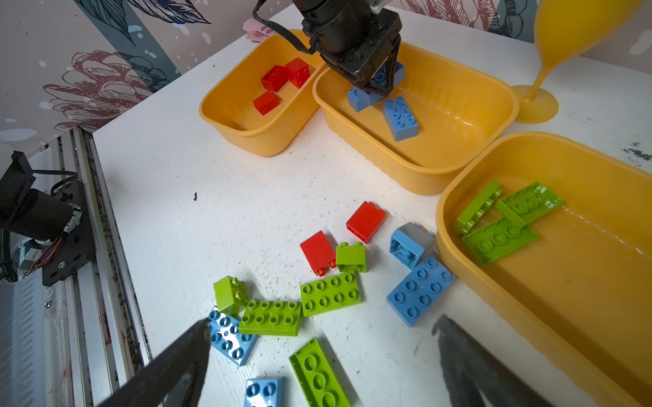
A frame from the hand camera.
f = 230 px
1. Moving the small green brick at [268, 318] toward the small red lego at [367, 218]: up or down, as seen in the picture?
up
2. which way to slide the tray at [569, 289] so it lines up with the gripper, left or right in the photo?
left
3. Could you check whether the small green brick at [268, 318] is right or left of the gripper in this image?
left
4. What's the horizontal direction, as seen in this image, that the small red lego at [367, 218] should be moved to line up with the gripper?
left
